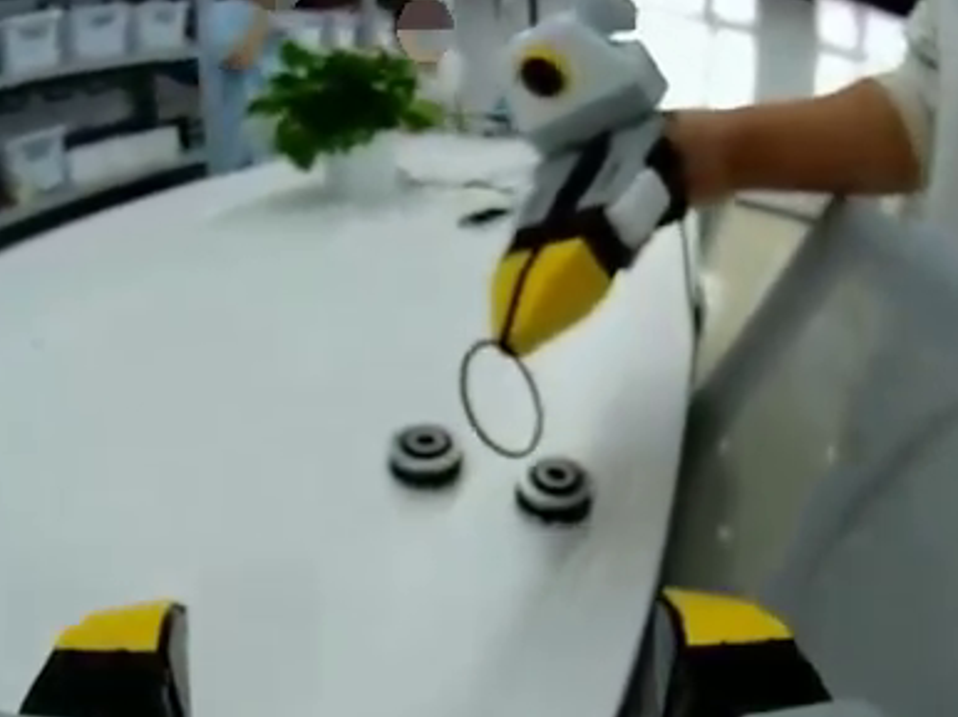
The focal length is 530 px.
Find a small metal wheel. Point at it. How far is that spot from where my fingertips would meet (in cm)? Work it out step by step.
Where the fingertips would meet: pixel (424, 607), depth ≈ 11.6 cm
Small metal wheel: pixel (428, 460), depth ≈ 28.6 cm
Forward = object depth - fingertip depth = 28.6 - 11.6 = 17.0 cm
Right of the fingertips ≈ 0.7 cm
Down from the fingertips ≈ -0.4 cm
Total distance = sqrt(forward^2 + right^2 + down^2) = sqrt(17.0^2 + 0.7^2 + (-0.4)^2) = 17.0 cm
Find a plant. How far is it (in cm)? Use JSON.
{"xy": [328, 100], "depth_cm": 81.1}
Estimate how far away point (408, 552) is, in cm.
24.9
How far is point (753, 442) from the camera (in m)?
0.28
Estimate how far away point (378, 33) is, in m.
3.43
